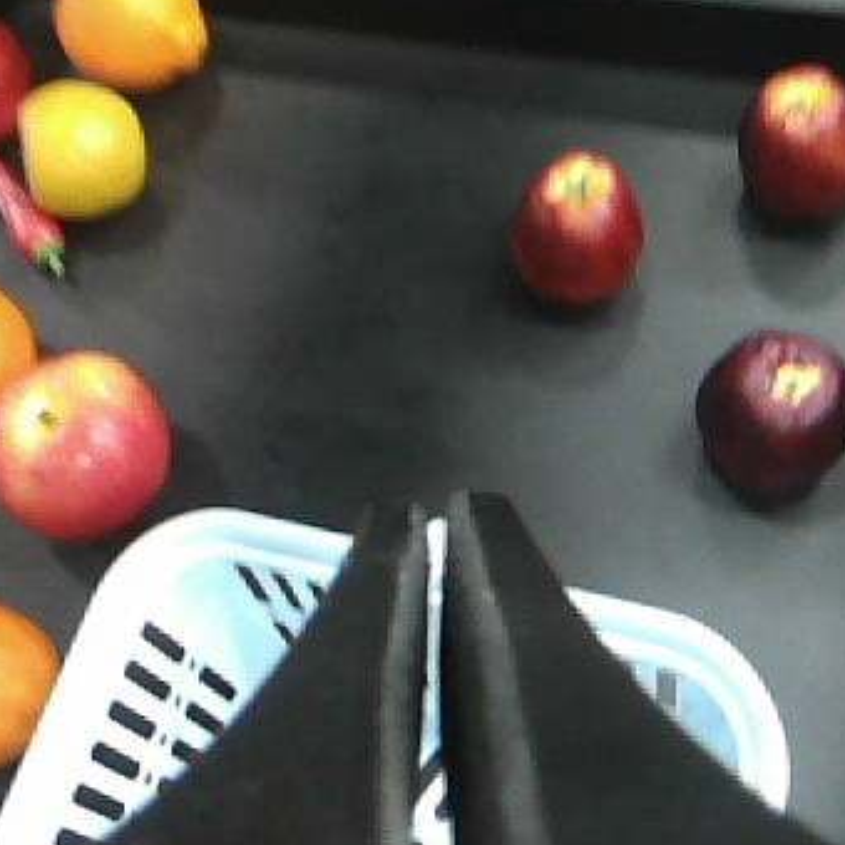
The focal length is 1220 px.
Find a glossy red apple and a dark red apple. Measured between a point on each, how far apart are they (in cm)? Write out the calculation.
Glossy red apple: at (73, 441), depth ~ 62.7 cm
Dark red apple: at (580, 222), depth ~ 65.8 cm
Offset across the image ~ 28.6 cm
Depth offset = 65.8 - 62.7 = 3.1 cm
Straight-line distance = sqrt(offset across the image**2 + depth offset**2) = sqrt(28.6**2 + 3.1**2) = 28.8 cm
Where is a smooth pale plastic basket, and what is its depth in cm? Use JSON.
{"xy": [200, 607], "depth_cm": 54.5}
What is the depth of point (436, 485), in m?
0.669
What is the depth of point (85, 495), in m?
0.626
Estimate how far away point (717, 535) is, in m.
0.624
